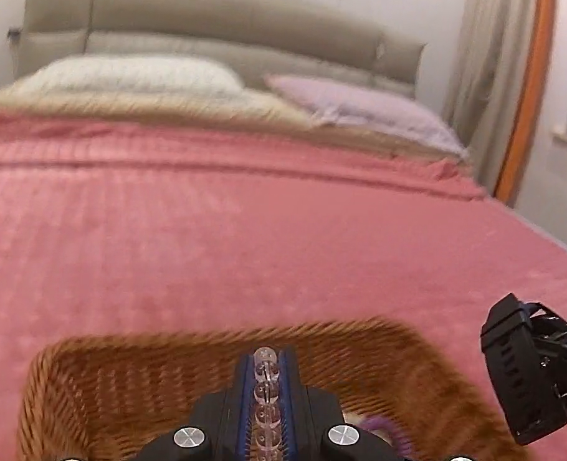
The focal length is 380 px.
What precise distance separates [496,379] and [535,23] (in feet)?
7.382

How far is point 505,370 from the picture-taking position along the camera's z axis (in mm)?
162

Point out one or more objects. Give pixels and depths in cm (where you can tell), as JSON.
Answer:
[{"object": "pink bedspread", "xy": [144, 243], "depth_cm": 46.9}, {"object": "purple hair tie", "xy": [384, 427]}, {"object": "wicker basket", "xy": [94, 391], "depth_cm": 20.6}, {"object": "clear bead bracelet", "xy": [264, 416]}]

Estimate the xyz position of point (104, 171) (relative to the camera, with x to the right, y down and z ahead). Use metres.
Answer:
(-0.356, -0.124, 0.709)

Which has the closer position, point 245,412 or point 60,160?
point 245,412

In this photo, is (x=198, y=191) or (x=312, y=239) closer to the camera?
(x=312, y=239)

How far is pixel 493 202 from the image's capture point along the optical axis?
1257 millimetres

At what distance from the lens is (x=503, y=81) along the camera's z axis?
69.67 inches

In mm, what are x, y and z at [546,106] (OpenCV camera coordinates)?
(1417, -702, 1644)

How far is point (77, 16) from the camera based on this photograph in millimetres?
1184

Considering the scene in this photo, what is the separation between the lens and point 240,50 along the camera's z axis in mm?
1480

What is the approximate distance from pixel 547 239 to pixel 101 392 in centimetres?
123.2

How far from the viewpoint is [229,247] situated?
1.656 feet

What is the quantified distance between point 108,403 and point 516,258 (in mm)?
826

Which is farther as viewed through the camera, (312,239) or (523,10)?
(523,10)

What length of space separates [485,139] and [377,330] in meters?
2.053

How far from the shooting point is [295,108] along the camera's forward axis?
1.188 m

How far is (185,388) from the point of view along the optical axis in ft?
0.763
